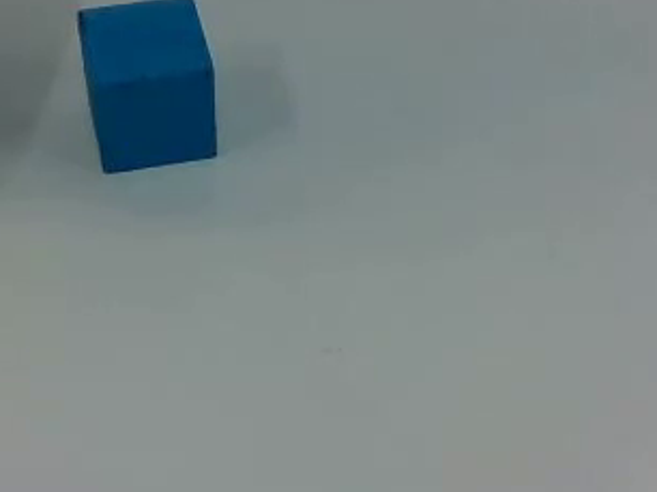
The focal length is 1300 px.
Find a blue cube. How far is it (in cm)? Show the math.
Pixel: (147, 63)
Edges: (139, 4), (162, 163)
Apparent size = sqrt((162 - 139)^2 + (163 - 4)^2) = 161 px
Actual size: about 6.5 cm
Depth = focal length * actual size / apparent size = 1300 * 6.5 / 161 = 52.5 cm
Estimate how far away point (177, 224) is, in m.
0.528
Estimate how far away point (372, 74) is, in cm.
58.7
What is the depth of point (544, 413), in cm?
46.6
